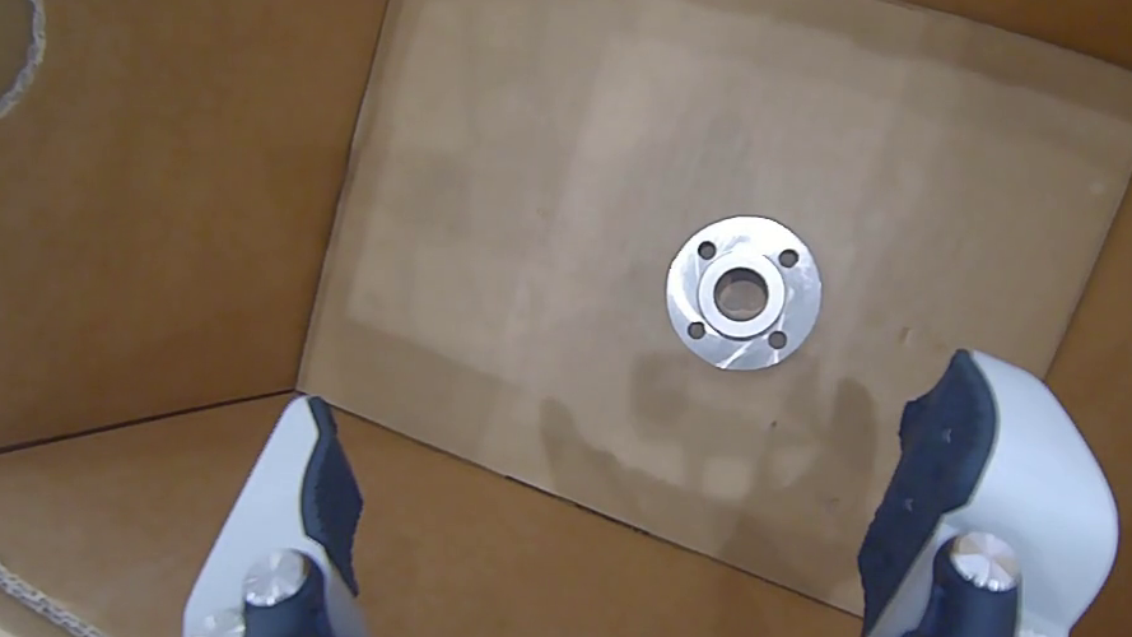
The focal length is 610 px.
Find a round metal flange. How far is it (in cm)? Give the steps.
Pixel: (741, 287)
Endpoints: (666, 293), (820, 293)
Span in the image = 820 - 666 = 154 px
True span ≈ 5.7 cm
Depth = focal length × true span / span in the image = 610 × 5.7 / 154 = 22.6 cm
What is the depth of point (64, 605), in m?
0.126
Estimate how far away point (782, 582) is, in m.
0.242
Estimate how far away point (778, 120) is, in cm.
22.1
